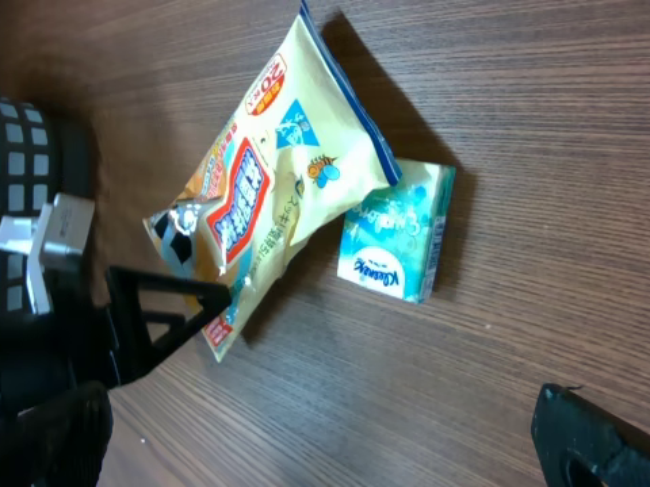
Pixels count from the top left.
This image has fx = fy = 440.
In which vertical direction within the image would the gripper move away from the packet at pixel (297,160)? Down
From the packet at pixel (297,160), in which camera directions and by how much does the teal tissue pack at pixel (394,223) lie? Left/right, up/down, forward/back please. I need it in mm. 52 millimetres right, 36 millimetres down, 11 millimetres back
